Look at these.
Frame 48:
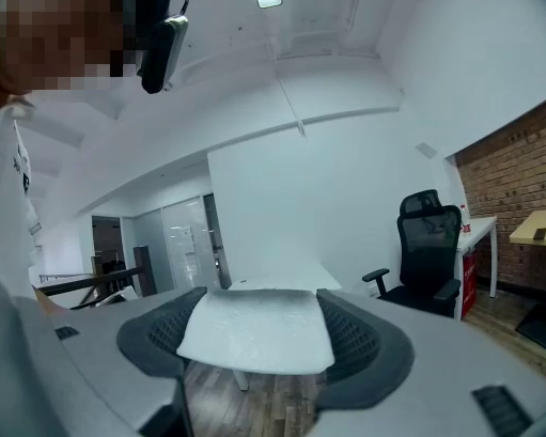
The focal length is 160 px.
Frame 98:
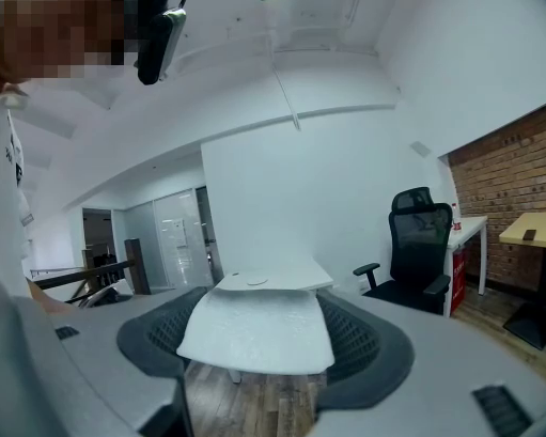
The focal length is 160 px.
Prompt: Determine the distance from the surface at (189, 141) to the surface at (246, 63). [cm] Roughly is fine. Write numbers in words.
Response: one hundred thirty-five centimetres

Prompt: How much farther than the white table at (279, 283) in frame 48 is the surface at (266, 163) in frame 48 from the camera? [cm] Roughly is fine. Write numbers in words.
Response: forty-four centimetres

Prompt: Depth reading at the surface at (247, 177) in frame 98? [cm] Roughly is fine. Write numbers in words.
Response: one hundred sixty-seven centimetres

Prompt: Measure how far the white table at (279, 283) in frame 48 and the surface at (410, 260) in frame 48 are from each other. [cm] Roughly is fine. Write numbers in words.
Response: one hundred twelve centimetres

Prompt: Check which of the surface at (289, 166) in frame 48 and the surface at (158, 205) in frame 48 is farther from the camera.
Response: the surface at (158, 205) in frame 48

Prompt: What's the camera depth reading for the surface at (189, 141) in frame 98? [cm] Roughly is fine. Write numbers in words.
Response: one hundred sixty-seven centimetres

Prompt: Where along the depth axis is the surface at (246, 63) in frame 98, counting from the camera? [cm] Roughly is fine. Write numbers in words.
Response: one hundred sixty-five centimetres

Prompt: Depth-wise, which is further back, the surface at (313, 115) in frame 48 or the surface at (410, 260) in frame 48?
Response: the surface at (313, 115) in frame 48

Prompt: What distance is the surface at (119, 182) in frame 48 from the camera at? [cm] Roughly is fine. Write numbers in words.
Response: one hundred eighty-nine centimetres

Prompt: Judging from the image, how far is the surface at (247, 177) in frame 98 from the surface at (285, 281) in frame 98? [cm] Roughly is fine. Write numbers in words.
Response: one hundred ten centimetres

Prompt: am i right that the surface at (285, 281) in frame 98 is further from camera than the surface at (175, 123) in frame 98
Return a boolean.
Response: false

